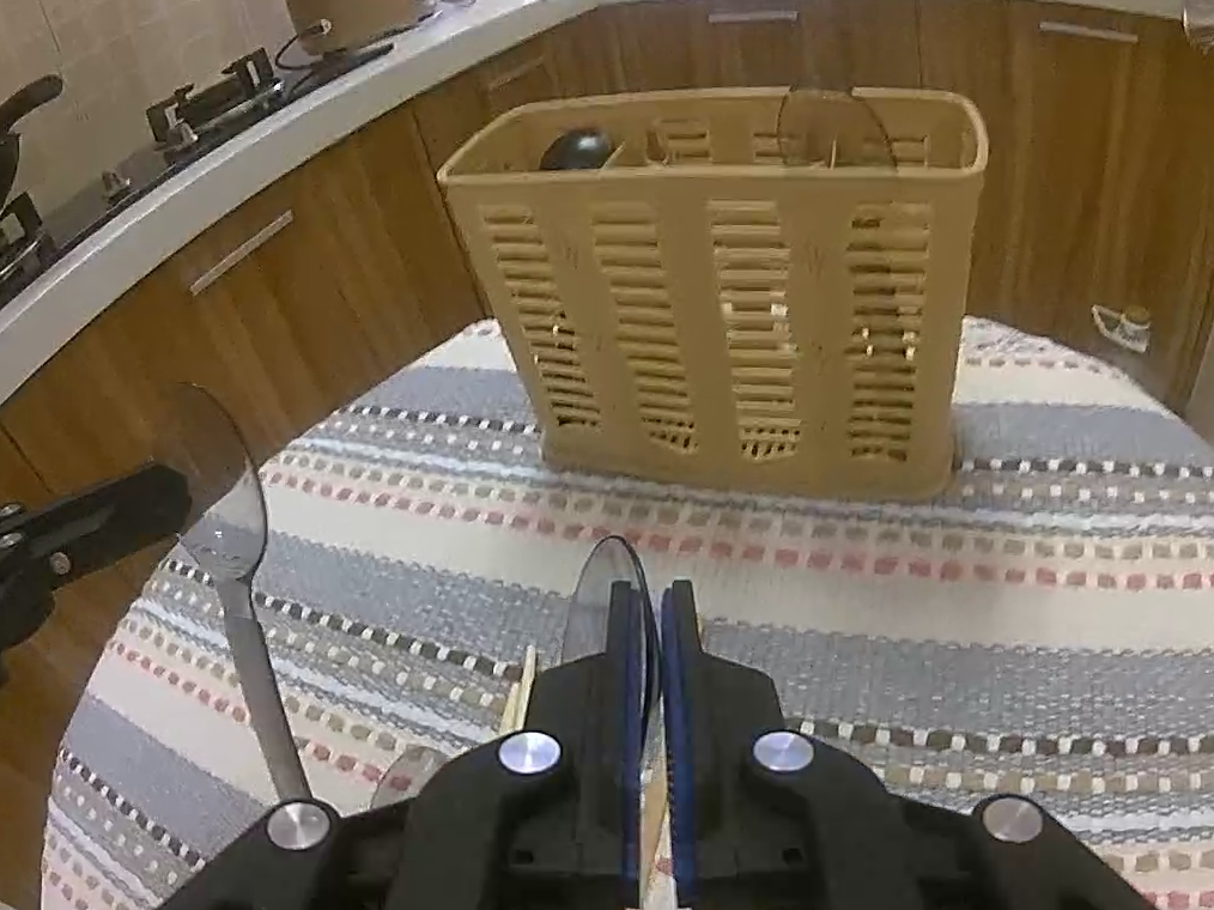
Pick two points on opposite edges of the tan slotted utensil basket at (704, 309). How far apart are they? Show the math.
Physical size: about 16.2 cm
Edge pixels: (709, 486), (713, 90)
Apparent size = sqrt((713 - 709)^2 + (486 - 90)^2) = 396 px
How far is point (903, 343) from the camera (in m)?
0.24
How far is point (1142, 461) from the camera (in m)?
0.27
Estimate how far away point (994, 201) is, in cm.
101.7
